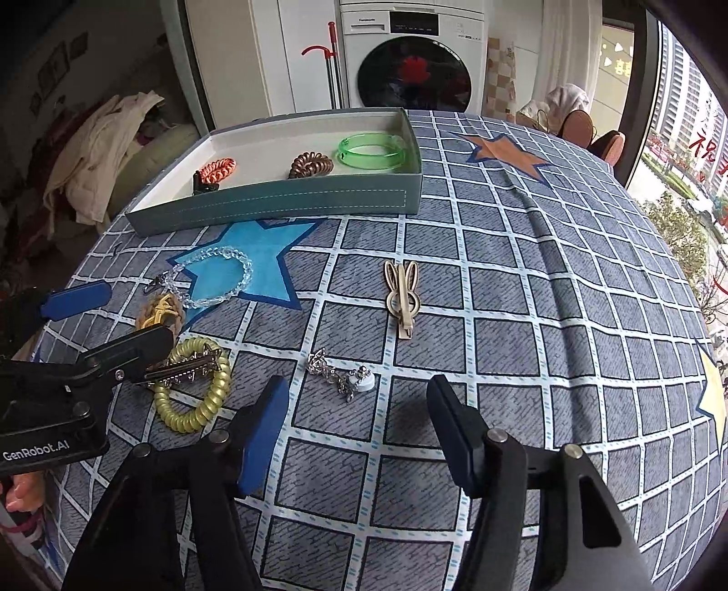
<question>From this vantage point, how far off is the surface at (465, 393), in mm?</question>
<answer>~124 millimeters</answer>
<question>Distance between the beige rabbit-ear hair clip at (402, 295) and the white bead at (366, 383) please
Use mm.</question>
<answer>~58 millimeters</answer>
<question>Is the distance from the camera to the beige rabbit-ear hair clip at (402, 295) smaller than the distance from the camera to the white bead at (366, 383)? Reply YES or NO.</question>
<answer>NO</answer>
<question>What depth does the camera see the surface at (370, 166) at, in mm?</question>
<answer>~245 millimeters</answer>
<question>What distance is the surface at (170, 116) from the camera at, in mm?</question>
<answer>~818 millimeters</answer>
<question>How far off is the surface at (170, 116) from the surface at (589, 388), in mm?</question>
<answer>~1507 millimeters</answer>
